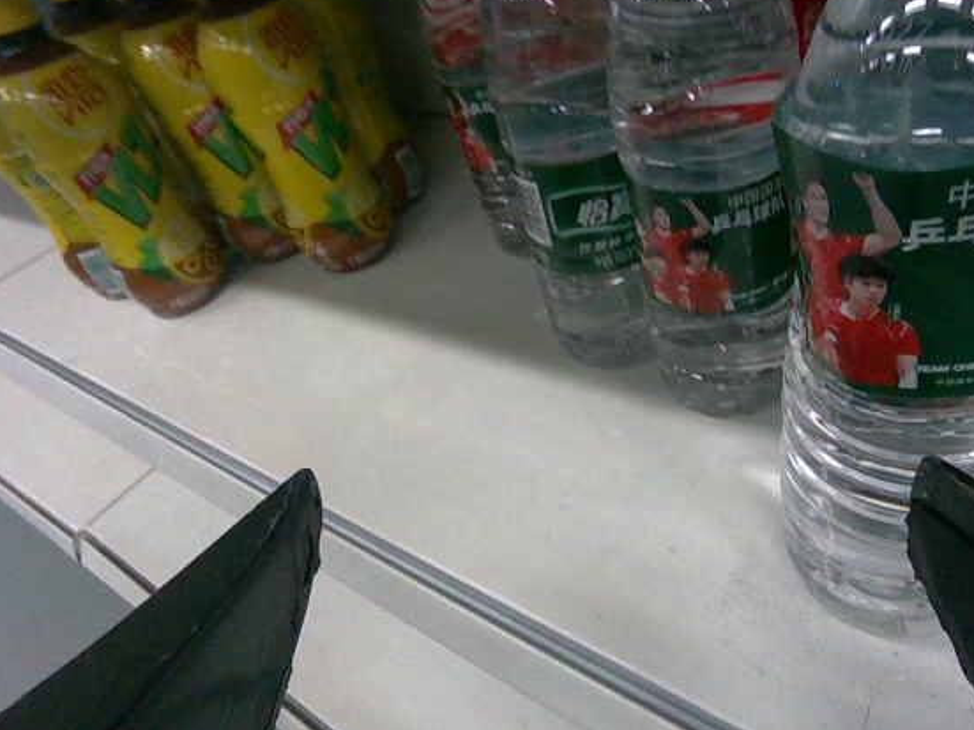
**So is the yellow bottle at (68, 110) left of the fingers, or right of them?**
left

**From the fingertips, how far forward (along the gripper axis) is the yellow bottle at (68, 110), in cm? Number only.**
31.9

